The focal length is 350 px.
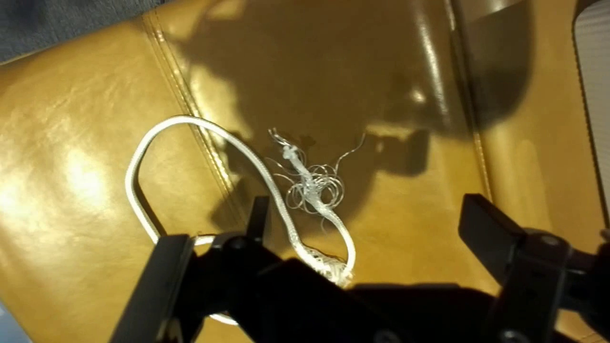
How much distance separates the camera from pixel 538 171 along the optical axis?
0.995 ft

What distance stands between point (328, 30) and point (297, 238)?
0.177 metres

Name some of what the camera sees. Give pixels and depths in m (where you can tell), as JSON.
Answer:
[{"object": "tan leather chair seat", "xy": [409, 219], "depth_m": 0.309}, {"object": "thin white rope", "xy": [310, 188]}]

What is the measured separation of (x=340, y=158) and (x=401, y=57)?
9.5 centimetres

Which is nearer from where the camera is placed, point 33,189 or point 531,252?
point 531,252

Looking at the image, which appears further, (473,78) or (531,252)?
(473,78)

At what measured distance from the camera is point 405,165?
0.299 metres

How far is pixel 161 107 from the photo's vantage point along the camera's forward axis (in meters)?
0.286

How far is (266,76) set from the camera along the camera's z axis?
285 mm

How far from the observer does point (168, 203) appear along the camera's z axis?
0.301 metres

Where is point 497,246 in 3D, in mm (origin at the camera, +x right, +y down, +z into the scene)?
(71, 27, 128)

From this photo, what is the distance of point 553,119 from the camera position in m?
0.297

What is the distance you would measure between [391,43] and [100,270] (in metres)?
0.314

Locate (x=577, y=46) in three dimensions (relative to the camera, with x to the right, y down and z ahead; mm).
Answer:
(222, -101, 284)

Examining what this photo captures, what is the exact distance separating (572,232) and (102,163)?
0.417 metres

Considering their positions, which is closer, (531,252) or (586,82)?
(531,252)

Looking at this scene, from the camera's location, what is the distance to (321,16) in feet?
0.909

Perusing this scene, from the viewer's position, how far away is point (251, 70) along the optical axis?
0.284 meters
